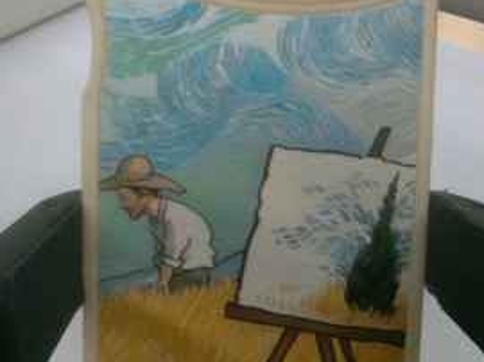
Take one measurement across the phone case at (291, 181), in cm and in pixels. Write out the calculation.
Real size ≈ 6.8 cm
Edge pixels: (85, 181), (427, 181)
Size in the image = 427 − 85 = 342 px
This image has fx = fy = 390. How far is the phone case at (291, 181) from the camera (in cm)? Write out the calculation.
Depth = focal length × real size / size in the image = 390 × 6.8 / 342 = 7.8 cm
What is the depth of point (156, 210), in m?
0.075
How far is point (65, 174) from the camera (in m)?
0.241
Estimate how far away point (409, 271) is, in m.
0.079
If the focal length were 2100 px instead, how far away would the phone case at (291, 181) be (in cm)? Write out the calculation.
Depth = focal length × real size / size in the image = 2100 × 6.8 / 342 = 41.8 cm
